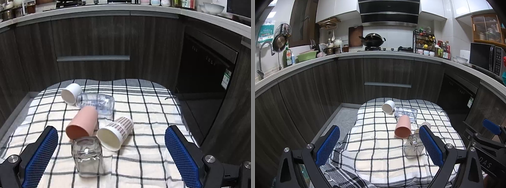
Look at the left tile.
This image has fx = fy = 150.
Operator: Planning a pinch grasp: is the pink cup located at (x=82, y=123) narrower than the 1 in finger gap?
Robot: nope
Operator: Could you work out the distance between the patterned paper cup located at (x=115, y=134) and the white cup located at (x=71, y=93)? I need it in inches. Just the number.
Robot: 10.2
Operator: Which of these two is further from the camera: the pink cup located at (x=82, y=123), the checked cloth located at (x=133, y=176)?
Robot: pink cup
